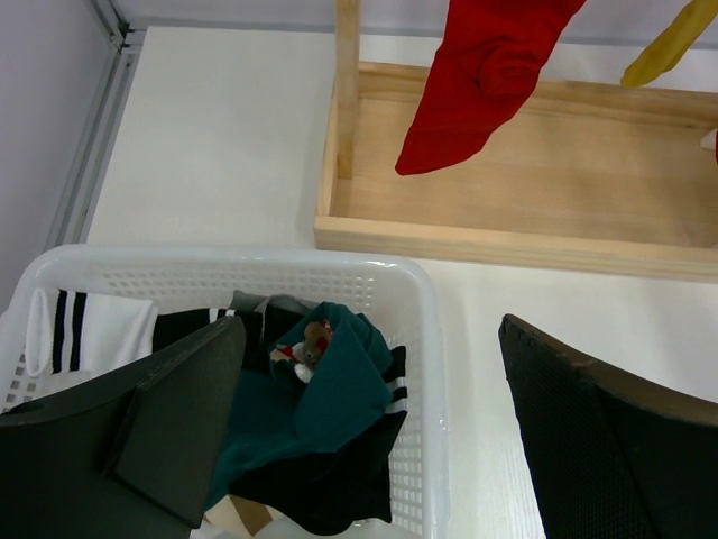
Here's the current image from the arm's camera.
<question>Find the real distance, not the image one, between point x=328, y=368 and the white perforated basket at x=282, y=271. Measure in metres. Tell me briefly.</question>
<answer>The straight-line distance between point x=328, y=368 and the white perforated basket at x=282, y=271 is 0.103 metres.</answer>
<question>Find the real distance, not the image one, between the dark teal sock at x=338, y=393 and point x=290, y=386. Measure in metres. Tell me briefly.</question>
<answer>The straight-line distance between the dark teal sock at x=338, y=393 and point x=290, y=386 is 0.047 metres.</answer>
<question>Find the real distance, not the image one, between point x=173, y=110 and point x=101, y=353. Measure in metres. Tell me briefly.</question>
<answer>The straight-line distance between point x=173, y=110 and point x=101, y=353 is 0.328 metres.</answer>
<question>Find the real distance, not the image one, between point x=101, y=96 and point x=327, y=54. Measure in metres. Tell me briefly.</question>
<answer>The straight-line distance between point x=101, y=96 and point x=327, y=54 is 0.319 metres.</answer>
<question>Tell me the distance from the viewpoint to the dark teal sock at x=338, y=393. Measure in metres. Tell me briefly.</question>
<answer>Measured from the camera, the dark teal sock at x=338, y=393 is 0.335 metres away.</answer>
